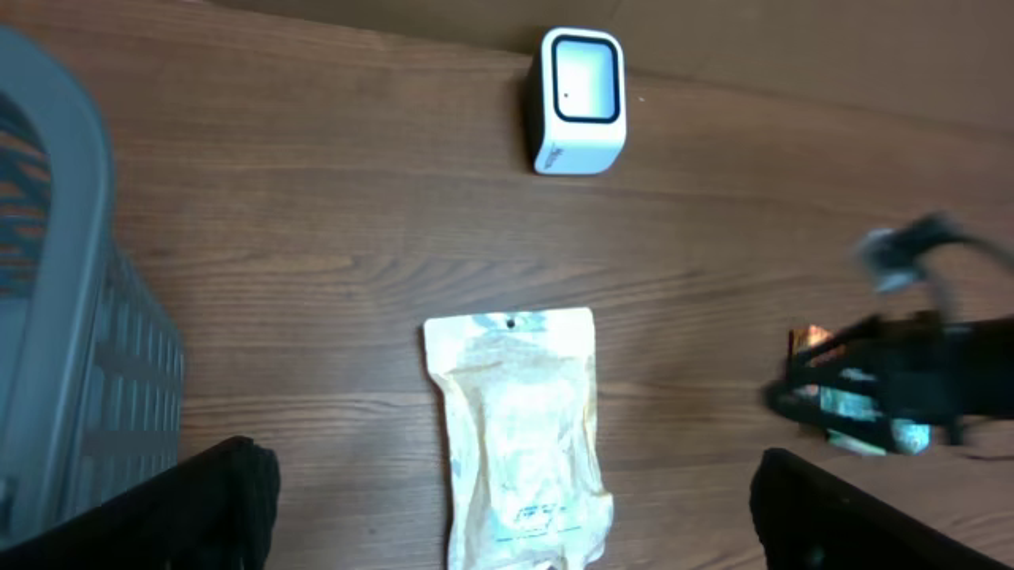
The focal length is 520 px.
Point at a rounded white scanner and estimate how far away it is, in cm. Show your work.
Position in the image: (575, 102)
Endpoints: (525, 101), (625, 101)
Size in the image = 625 - 525 = 100 px
Real size ~ 10.2 cm
Depth = focal length * real size / size in the image = 520 * 10.2 / 100 = 53.0 cm
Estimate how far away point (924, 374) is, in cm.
29.2
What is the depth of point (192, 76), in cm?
47.4
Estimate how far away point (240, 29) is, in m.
0.501
